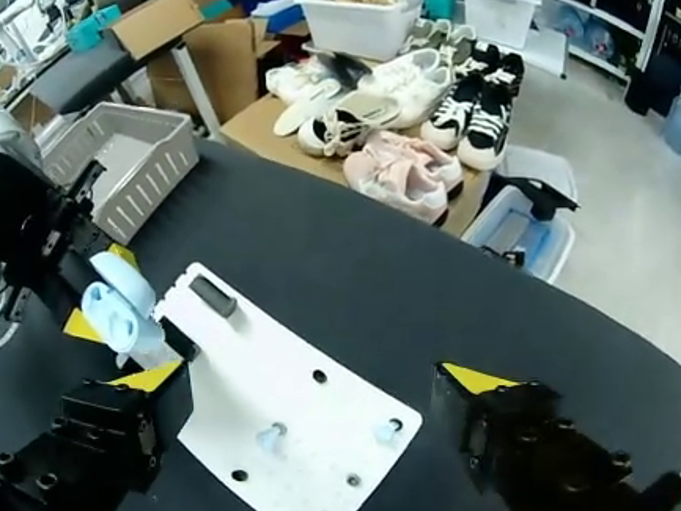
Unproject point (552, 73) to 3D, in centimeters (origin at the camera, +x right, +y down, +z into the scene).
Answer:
(78.1, -64.0, 88.0)

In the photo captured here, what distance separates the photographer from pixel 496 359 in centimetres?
28.2

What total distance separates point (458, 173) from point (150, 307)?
2.002 ft

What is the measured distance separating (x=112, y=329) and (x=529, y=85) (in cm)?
241.6

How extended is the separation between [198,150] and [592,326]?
59.8cm

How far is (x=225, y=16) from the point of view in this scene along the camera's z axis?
234.4 centimetres

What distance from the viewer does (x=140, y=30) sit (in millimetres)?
884

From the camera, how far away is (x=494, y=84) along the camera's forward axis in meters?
0.749

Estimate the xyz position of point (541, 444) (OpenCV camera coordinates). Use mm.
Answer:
(44, 41, 53)

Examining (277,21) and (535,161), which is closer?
(535,161)

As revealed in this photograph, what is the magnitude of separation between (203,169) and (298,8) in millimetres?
1913

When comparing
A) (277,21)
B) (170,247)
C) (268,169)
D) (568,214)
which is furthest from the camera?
(277,21)

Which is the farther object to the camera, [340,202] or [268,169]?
[268,169]

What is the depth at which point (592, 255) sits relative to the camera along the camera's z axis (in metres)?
1.114

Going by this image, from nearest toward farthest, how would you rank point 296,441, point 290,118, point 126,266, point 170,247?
point 126,266 → point 296,441 → point 170,247 → point 290,118

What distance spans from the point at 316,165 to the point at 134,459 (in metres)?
0.759

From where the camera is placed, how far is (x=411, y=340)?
0.992 feet

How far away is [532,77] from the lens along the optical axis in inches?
70.45

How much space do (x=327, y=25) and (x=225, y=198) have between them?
0.916 meters

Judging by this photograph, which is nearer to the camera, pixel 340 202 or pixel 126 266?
pixel 126 266

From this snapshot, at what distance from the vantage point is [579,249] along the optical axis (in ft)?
3.726

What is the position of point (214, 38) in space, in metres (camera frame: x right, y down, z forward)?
(-0.576, -1.029, 1.240)

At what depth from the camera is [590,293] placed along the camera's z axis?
1.037m
